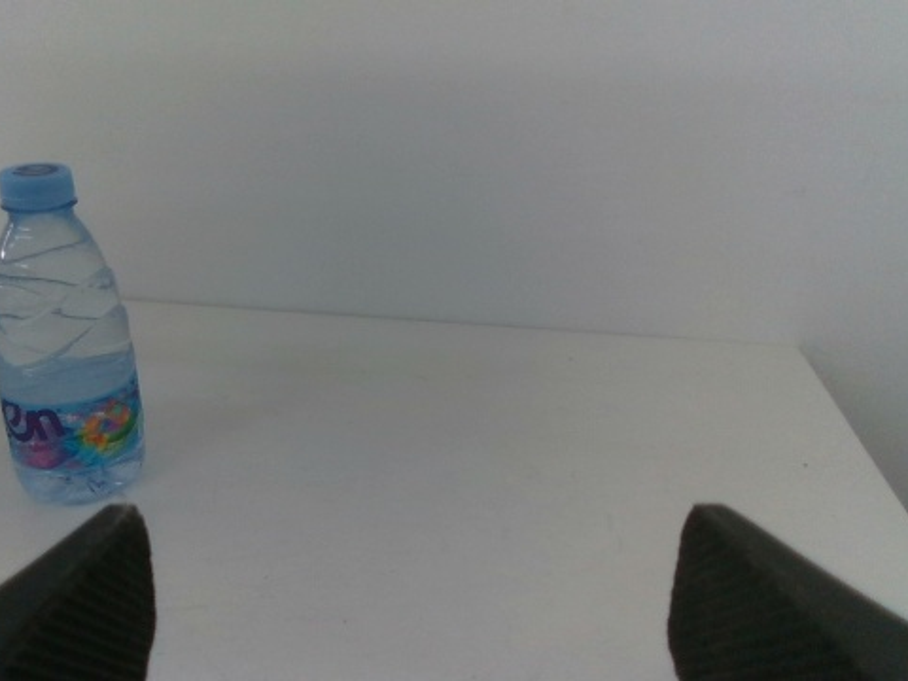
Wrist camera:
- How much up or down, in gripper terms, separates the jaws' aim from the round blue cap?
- Up by 0.8 cm
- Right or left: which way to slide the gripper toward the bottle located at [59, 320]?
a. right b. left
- b. left
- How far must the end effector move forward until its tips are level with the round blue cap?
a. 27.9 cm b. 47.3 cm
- a. 27.9 cm
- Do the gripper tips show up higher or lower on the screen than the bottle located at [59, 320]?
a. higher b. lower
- b. lower
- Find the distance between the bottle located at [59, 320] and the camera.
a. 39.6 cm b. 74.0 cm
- a. 39.6 cm
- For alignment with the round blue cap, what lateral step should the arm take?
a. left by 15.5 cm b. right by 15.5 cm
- a. left by 15.5 cm
